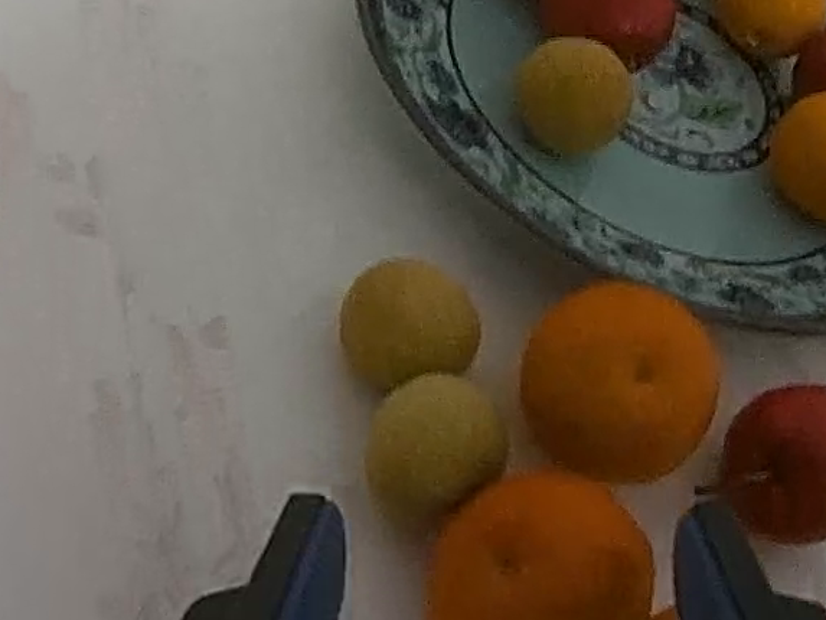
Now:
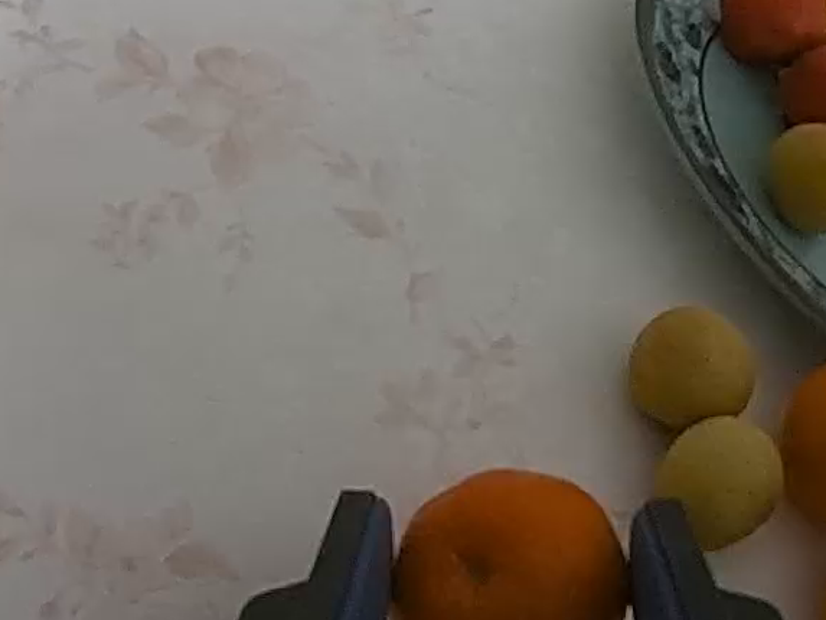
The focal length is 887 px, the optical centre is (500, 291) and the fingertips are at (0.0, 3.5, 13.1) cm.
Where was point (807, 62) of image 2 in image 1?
out of view
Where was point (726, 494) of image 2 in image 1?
[429, 460]
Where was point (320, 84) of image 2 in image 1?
[42, 91]
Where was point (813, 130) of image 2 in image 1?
[557, 45]
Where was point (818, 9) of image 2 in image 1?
out of view
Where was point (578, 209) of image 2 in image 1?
[305, 171]
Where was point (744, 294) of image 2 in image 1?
[488, 235]
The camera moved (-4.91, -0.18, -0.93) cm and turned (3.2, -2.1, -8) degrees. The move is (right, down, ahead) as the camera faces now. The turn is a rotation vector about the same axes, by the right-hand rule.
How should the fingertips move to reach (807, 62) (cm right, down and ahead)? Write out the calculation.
Match in image 1: out of view, so can't triangulate
Depth by eye ≈ 21.5 cm
Right of the camera ≈ 8.0 cm
Down from the camera ≈ -5.9 cm
Offset = (right, down, depth) - fingertips = (8.0, -5.9, 21.5) - (0.0, 3.5, 13.1) = (8.0, -9.4, 8.4) cm
Is that point where the fingertips would close? no
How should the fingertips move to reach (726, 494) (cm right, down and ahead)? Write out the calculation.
Match in image 1: (429, 460)
Lens distortion: small
With the camera's turn undone = (429, 460) rotated by (-3.2, 2.1, 8) degrees = (434, 502)
Shift in x = 434 - 726 = -292 px
Pixels from centre = 434 - 500 = -66 px
Depth = (focal length · move right - pixels from centre · move ahead) / shift = (887 · (-4.91) - (-66) · (-0.93)) / (-292) = (-4355.17 - 61.38) / (-292) = -4416.55 / (-292) = 15.1 cm
Right of the camera ≈ 4.0 cm
Down from the camera ≈ 3.6 cm
Offset = (right, down, depth) - fingertips = (4.0, 3.6, 15.1) - (0.0, 3.5, 13.1) = (4.0, 0.1, 2.0) cm
Is that point where the fingertips would close? no
